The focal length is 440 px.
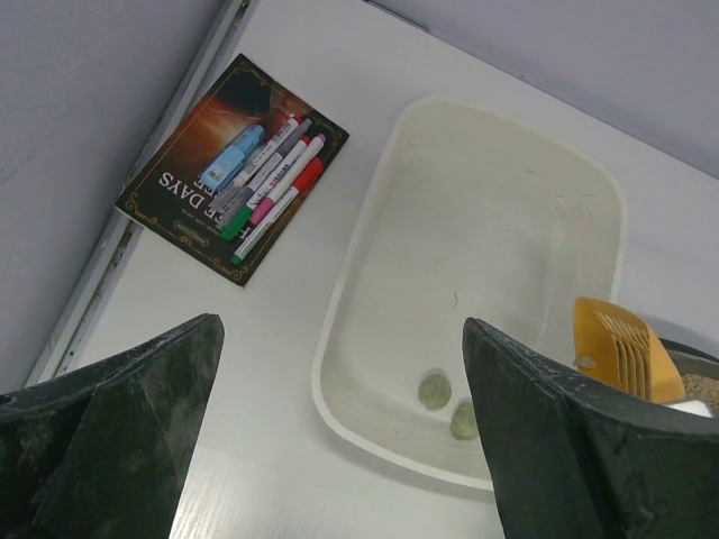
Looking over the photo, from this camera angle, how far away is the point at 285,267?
465 mm

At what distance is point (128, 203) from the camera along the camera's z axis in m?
0.423

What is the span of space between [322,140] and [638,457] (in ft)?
1.512

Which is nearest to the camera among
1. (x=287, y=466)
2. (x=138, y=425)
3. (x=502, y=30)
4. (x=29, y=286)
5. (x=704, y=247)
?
(x=138, y=425)

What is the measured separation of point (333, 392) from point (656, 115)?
0.526 metres

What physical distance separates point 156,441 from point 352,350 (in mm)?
365

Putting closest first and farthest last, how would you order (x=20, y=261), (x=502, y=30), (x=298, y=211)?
(x=20, y=261), (x=298, y=211), (x=502, y=30)

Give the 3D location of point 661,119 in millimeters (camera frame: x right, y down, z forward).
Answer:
(387, -195, 555)

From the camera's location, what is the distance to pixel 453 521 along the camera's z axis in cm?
46.0

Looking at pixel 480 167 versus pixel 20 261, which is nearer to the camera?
pixel 20 261

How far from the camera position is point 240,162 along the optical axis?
1.487 feet

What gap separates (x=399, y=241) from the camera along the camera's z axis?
494 mm

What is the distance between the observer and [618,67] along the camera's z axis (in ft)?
1.667

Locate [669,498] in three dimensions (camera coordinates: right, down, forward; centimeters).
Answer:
(4.0, 2.9, 5.6)

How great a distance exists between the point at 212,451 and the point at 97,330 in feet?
0.531

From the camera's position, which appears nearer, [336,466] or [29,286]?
[29,286]

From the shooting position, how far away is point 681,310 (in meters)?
0.558

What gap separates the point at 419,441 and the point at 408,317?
0.131m

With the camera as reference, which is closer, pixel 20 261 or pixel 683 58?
pixel 20 261

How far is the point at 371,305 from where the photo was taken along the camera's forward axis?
477 mm

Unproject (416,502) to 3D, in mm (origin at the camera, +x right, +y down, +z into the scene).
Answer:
(61, 240, 455)

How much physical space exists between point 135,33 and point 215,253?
0.672 feet

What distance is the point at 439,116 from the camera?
46.8 cm
